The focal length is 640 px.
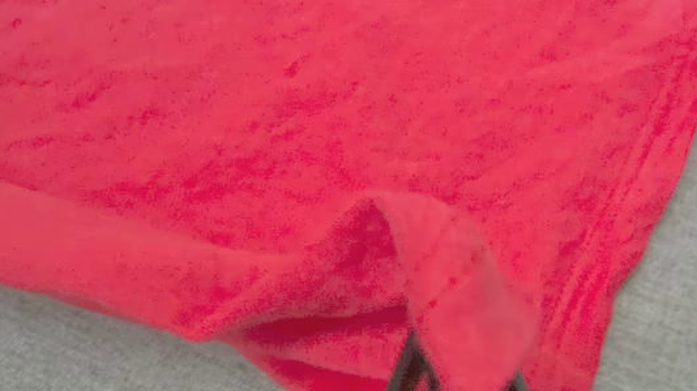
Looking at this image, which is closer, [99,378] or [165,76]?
[99,378]

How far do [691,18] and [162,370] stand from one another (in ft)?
0.69

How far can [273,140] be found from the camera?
0.697 feet

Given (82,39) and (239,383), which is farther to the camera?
(82,39)

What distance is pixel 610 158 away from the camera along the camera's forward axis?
7.68 inches

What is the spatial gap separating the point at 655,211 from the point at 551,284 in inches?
1.65

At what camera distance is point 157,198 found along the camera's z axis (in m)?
0.21

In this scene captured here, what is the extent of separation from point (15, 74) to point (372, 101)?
0.403ft

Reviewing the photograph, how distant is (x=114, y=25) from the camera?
251 mm

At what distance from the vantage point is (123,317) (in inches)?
7.39

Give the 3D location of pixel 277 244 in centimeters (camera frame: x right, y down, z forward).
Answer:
(-2.0, 1.4, 19.2)

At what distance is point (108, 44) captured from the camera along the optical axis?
9.65 inches

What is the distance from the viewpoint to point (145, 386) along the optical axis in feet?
0.59

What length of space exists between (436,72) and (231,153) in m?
0.07

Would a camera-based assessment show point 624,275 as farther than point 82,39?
No

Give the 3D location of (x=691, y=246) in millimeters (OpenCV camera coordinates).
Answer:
(101, 14, 177)

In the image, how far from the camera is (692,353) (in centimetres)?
16.0

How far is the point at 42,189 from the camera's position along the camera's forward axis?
0.21 meters

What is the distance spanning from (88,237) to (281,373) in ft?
0.22

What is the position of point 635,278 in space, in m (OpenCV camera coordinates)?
(0.082, 0.023, 0.174)
